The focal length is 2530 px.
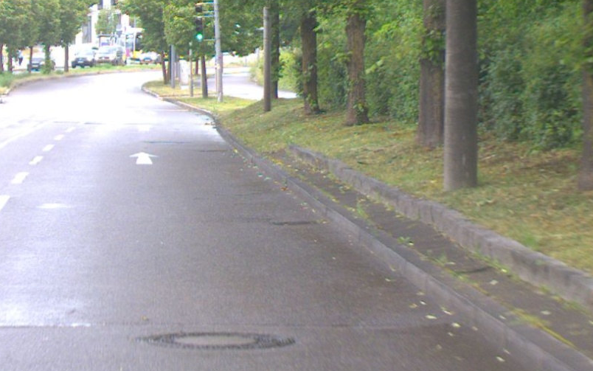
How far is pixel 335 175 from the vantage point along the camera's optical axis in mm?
29667

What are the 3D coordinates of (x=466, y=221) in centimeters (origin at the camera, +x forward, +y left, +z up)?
(1950, -130, -27)

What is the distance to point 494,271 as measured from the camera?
1665cm

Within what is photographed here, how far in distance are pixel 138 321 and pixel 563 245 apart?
10.2ft

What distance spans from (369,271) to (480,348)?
4847mm

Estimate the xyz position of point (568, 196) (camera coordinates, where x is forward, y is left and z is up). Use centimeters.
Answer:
(1992, -213, -9)

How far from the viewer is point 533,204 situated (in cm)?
1978

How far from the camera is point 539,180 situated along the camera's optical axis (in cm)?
2215

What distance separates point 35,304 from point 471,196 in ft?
20.7

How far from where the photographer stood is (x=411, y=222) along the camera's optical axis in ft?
70.1

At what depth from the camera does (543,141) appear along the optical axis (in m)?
27.5

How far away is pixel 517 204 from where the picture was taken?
19766 mm

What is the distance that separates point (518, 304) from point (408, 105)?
26189 millimetres

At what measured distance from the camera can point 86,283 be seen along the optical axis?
17444mm

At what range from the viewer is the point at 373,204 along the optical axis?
24.3 metres

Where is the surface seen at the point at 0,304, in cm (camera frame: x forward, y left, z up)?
(1589, 186, -75)

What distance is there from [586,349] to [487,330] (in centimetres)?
206
